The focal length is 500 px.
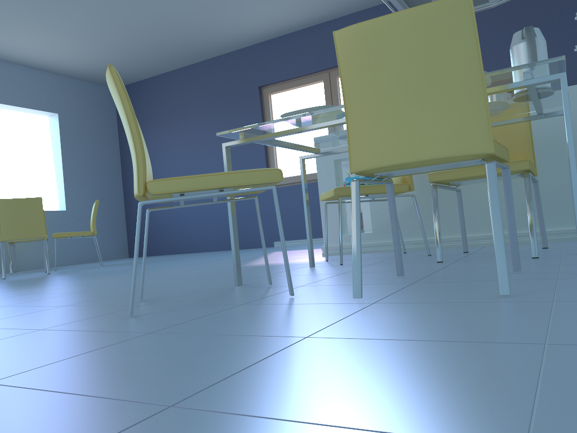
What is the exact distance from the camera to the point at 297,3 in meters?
5.13

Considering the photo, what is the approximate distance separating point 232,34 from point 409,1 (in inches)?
118

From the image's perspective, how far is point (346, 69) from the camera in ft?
4.27

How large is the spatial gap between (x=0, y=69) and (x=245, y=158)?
10.0 ft

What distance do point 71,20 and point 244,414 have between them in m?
5.43

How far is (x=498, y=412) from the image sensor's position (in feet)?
1.60

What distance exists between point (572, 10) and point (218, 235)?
14.8ft

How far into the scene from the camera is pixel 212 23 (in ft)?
17.8

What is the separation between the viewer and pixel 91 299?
6.38 ft

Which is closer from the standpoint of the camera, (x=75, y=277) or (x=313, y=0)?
(x=75, y=277)

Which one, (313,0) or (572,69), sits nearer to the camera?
(572,69)

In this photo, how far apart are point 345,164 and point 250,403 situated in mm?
3065

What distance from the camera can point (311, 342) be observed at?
86 cm

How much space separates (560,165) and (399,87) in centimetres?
179

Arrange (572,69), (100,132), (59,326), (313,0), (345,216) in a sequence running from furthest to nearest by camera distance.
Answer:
1. (100,132)
2. (313,0)
3. (572,69)
4. (345,216)
5. (59,326)

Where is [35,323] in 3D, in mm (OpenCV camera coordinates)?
(-711, 302, 1407)

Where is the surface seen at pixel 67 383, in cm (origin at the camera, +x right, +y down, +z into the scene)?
(-33, 25, 75)

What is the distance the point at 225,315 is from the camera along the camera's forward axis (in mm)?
1242

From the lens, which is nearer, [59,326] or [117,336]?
[117,336]

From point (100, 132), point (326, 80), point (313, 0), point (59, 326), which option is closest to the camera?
point (59, 326)

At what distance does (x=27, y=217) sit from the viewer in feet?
14.7

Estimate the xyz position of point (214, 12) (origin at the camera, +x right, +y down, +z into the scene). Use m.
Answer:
(-0.76, -2.11, 5.16)

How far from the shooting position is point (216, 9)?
5110 millimetres
